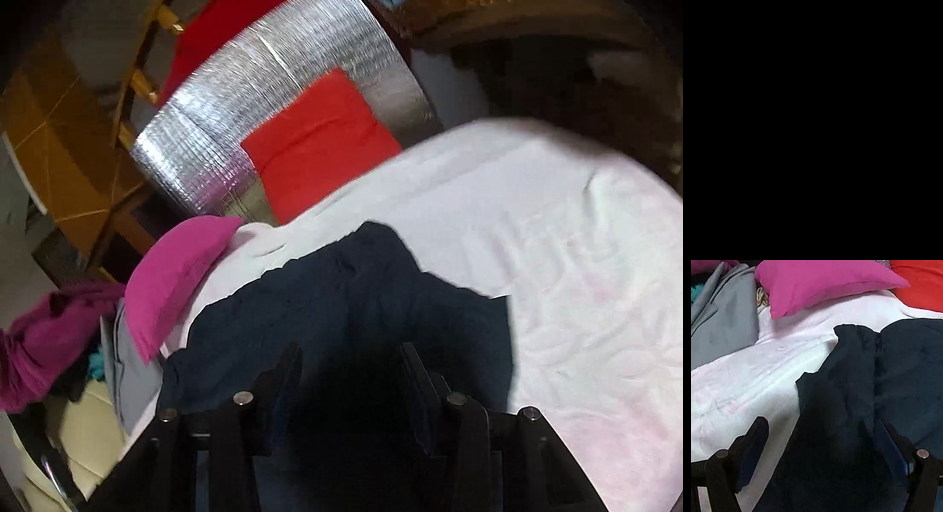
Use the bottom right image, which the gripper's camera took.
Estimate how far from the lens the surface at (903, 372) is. 19.5 cm
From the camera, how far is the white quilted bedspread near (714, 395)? 28.8 cm
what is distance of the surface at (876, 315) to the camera 41.6 cm
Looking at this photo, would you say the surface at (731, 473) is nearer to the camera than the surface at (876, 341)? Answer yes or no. yes
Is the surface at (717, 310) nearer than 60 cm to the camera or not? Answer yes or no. yes
